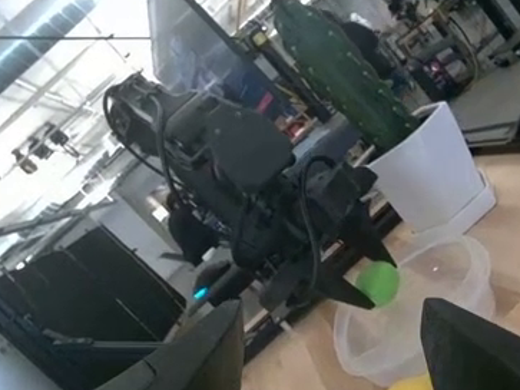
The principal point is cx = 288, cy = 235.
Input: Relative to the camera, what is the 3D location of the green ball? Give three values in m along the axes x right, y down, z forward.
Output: 0.090, 0.043, 0.473
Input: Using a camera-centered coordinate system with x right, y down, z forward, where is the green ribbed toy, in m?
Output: 0.052, -0.201, 0.555
